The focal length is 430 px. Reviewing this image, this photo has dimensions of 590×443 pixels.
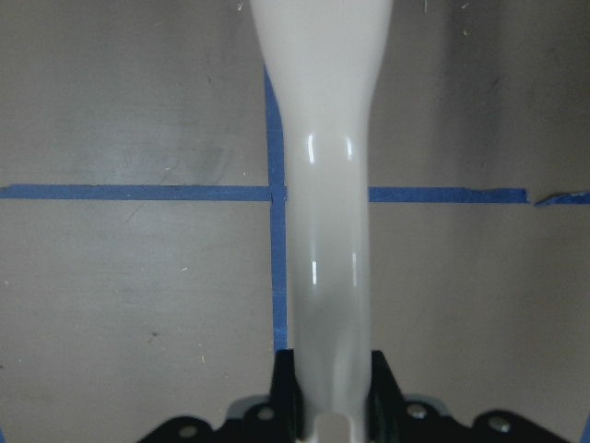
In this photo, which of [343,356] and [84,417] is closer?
[343,356]

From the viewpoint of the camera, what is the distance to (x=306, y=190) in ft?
0.377

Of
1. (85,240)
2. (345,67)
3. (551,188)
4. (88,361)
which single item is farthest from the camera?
(88,361)

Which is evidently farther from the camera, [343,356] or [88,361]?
[88,361]

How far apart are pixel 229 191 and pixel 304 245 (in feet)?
0.529

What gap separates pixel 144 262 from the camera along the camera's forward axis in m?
0.293

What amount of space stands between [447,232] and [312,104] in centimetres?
19.0

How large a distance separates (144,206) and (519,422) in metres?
0.238

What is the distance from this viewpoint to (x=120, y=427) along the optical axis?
13.85 inches

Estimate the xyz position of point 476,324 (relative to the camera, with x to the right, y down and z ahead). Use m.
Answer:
(0.125, 0.070, 0.297)

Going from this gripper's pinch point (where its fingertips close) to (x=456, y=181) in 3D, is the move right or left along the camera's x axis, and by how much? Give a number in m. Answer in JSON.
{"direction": "right", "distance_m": 0.085}

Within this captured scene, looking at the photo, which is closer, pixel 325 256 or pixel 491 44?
pixel 325 256

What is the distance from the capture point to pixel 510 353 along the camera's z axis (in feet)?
0.998

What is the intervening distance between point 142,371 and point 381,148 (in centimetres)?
24.3

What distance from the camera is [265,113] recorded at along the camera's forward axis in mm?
251

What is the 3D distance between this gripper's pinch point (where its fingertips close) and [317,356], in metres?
0.044

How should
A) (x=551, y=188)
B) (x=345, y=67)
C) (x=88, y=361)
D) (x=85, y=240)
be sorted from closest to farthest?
(x=345, y=67)
(x=551, y=188)
(x=85, y=240)
(x=88, y=361)

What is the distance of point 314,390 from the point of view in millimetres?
124

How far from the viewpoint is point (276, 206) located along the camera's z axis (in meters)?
0.272

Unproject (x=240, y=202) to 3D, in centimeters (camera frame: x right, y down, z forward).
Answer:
(-3.6, -1.3, 27.2)

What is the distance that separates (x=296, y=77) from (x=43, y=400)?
1.183 feet

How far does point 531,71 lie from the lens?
0.235m

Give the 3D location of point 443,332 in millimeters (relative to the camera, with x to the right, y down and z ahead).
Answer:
(104, 77, 301)

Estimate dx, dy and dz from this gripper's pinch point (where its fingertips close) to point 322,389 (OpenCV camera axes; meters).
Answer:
(-0.005, -0.010, -0.038)

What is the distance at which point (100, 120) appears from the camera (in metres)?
0.258

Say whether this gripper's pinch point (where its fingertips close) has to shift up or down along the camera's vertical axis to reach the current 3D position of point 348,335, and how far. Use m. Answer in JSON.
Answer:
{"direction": "up", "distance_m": 0.026}
